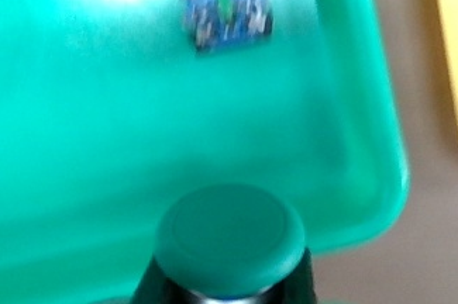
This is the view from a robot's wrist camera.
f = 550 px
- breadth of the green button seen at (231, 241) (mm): 37
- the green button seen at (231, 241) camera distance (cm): 13.7
